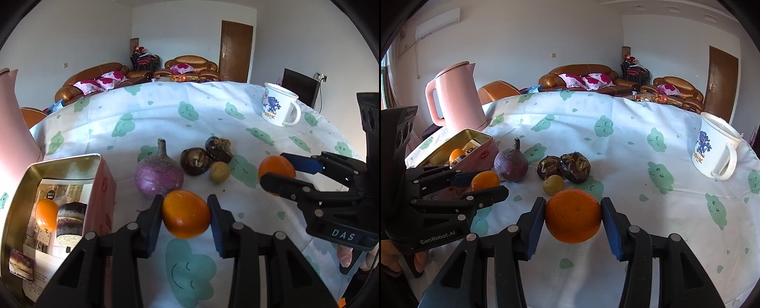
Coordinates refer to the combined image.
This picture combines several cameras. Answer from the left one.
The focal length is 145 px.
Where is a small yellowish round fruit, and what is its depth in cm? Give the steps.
Location: (220, 172)
Opposite edges: (219, 161), (219, 183)
Size in the image = 183 - 161 = 22 px
True size: about 2.7 cm
Depth = focal length * true size / size in the image = 145 * 2.7 / 22 = 17.8 cm
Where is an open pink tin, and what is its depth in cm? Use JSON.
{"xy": [102, 186], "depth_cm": 12.5}
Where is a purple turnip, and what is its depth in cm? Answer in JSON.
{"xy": [159, 180], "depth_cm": 13.1}
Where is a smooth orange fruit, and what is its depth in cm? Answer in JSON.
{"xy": [186, 214], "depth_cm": 9.1}
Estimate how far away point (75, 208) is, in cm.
10.0
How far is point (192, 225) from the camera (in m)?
0.088
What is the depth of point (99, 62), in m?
2.182
